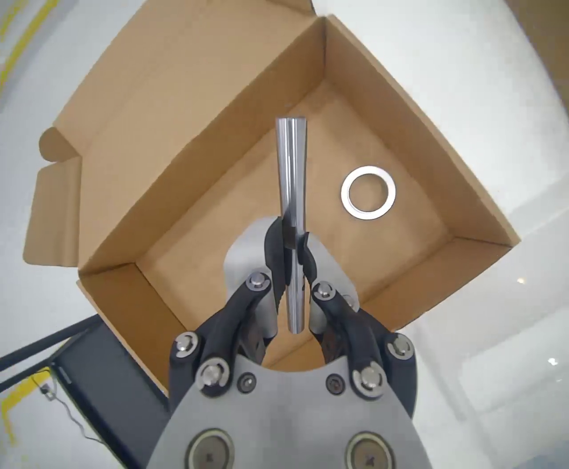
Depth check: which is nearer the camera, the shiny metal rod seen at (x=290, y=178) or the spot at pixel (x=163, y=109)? the shiny metal rod seen at (x=290, y=178)
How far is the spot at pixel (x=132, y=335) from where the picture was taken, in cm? ~20.1 cm
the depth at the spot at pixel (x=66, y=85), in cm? ~41.4 cm
